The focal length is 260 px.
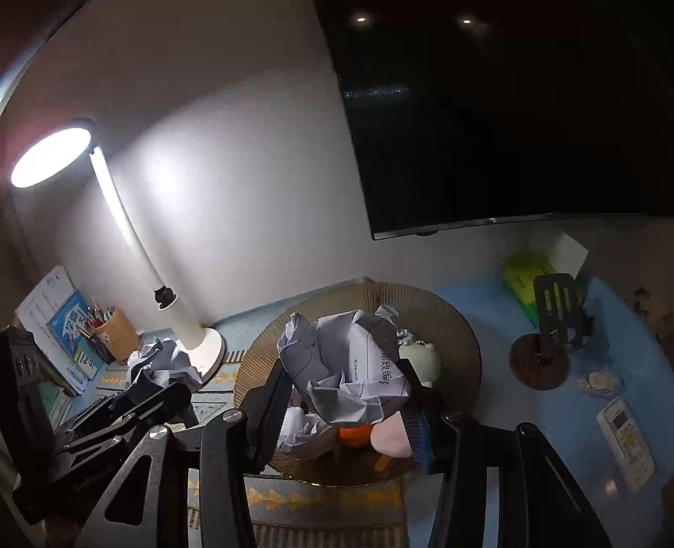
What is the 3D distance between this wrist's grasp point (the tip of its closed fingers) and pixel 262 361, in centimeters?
21.7

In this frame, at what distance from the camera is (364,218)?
37.2 cm

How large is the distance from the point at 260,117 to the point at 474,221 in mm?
307

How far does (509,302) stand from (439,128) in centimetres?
30.0

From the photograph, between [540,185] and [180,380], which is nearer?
[180,380]

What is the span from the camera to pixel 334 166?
1.074ft

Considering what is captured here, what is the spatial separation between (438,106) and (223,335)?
496 millimetres

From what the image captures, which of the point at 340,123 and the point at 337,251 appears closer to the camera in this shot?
the point at 340,123

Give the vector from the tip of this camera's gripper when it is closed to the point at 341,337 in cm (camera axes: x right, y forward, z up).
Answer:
(0.0, -2.0, 2.0)

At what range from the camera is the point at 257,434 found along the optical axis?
0.235 feet

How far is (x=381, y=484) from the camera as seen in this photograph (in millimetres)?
211

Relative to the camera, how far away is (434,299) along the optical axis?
0.304 metres

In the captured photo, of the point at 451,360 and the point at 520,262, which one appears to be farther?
the point at 520,262

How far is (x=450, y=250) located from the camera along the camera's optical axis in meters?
0.396

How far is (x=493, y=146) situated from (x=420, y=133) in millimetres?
83

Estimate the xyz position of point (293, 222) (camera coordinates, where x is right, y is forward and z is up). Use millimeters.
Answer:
(-70, 377, 116)

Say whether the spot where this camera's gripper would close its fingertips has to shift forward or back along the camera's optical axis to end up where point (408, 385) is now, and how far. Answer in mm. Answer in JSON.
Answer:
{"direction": "back", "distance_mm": 40}

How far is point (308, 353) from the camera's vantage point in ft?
0.348

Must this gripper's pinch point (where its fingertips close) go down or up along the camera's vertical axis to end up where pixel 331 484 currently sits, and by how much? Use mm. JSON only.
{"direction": "down", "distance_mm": 109}

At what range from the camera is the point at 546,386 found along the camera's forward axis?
0.762 feet

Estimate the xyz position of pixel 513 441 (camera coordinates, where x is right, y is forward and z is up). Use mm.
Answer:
(57, 62, -47)

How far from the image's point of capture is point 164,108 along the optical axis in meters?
0.250

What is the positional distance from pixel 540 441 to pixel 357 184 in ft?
1.169

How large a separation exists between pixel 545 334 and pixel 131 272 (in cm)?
71.1

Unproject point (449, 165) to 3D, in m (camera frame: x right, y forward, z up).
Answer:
(0.111, 0.221, 0.135)

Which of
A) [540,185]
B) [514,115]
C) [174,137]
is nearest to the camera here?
[514,115]

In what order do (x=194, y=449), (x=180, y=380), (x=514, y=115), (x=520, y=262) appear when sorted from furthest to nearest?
1. (x=520, y=262)
2. (x=514, y=115)
3. (x=180, y=380)
4. (x=194, y=449)
